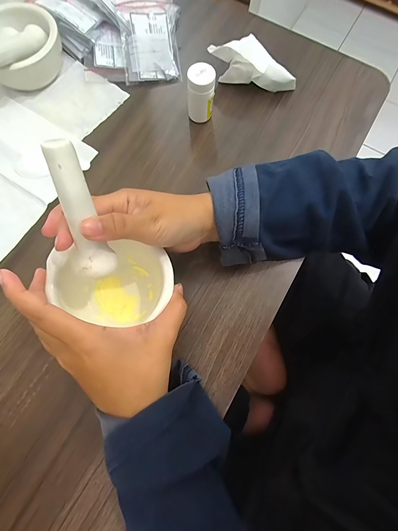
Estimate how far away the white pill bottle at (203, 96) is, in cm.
30.9
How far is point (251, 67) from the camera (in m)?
0.31
